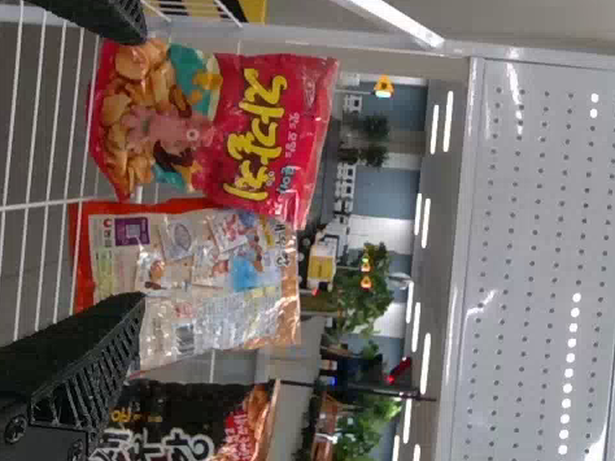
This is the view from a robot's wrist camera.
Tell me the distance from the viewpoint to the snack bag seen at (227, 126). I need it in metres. about 0.452 m
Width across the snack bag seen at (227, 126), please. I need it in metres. about 0.129 m
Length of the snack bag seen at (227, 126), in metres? about 0.212 m
